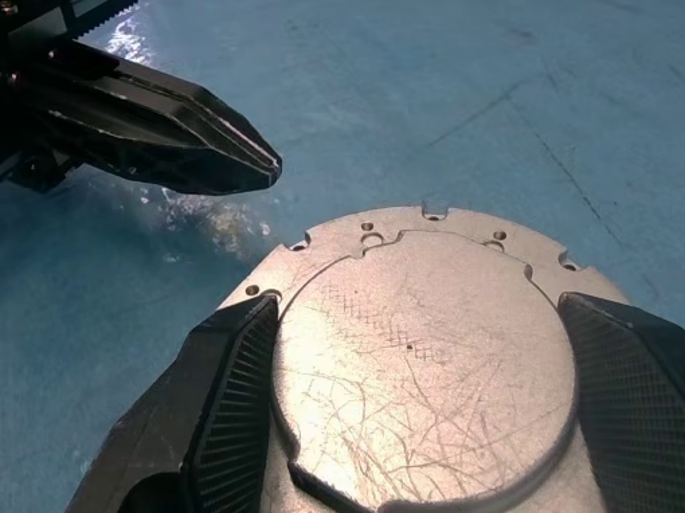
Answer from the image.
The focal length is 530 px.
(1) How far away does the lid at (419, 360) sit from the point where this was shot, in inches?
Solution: 3.7 in.
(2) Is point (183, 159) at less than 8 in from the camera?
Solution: Yes.
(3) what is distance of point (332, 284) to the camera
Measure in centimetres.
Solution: 10.8 cm.
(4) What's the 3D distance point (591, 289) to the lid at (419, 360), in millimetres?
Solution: 42 mm.
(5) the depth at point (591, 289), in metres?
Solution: 0.107 m.
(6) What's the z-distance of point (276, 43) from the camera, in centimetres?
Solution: 27.5 cm.
